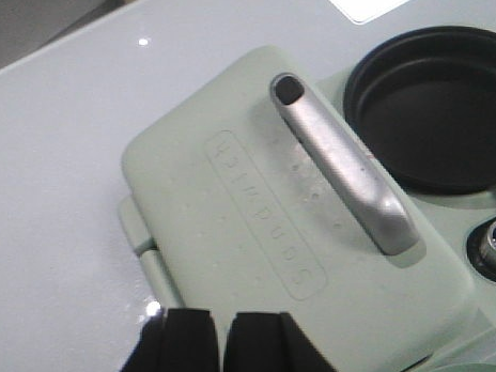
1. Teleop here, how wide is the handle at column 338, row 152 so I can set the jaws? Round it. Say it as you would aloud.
one inch
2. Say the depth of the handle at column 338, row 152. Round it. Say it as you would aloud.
twelve inches
